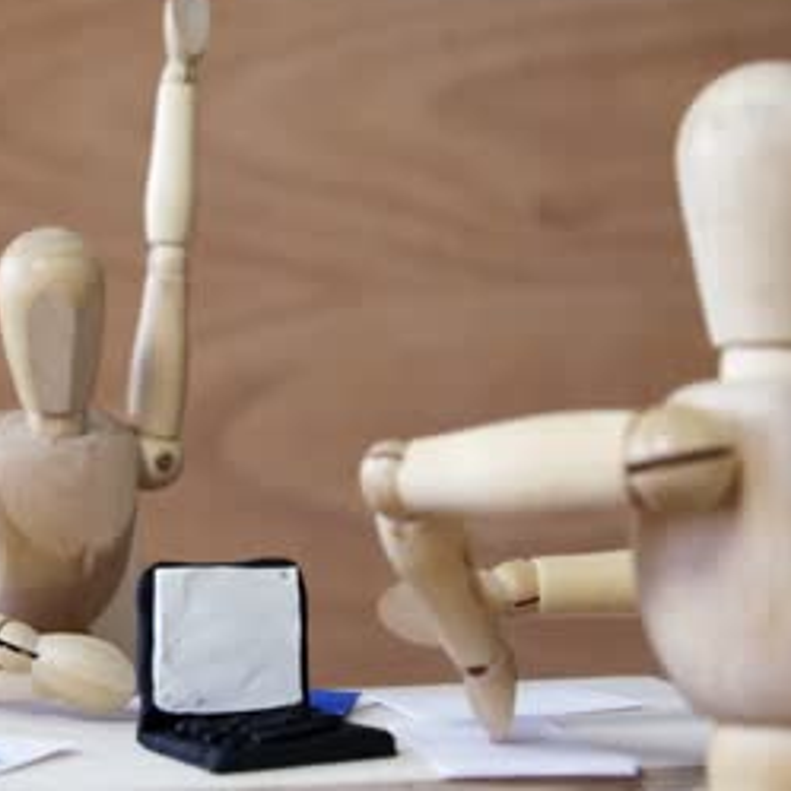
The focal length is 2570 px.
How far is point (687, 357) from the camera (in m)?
0.811
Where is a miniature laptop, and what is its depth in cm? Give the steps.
Location: (233, 671)
Opposite edges: (147, 570), (312, 763)
Apparent span = sqrt((312 - 147)**2 + (763 - 570)**2) = 254 px
Actual span ~ 5.2 cm
Distance from the camera = focal length * actual span / apparent span = 2570 * 5.2 / 254 = 52.6 cm
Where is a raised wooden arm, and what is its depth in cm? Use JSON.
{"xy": [166, 243], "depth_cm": 63.3}
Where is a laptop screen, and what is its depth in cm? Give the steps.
Location: (227, 640)
Opposite edges: (154, 665), (300, 611)
Apparent span = sqrt((300 - 154)**2 + (665 - 611)**2) = 156 px
Actual span ~ 3.2 cm
Distance from the camera = focal length * actual span / apparent span = 2570 * 3.2 / 156 = 52.7 cm
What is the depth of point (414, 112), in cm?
81.3
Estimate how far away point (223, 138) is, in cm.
80.8
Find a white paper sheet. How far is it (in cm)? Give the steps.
Location: (525, 700)
Opposite edges: (363, 700), (640, 703)
Apparent span = sqrt((640 - 363)**2 + (703 - 700)**2) = 277 px
Actual span ~ 6.1 cm
Distance from the camera = focal length * actual span / apparent span = 2570 * 6.1 / 277 = 56.6 cm
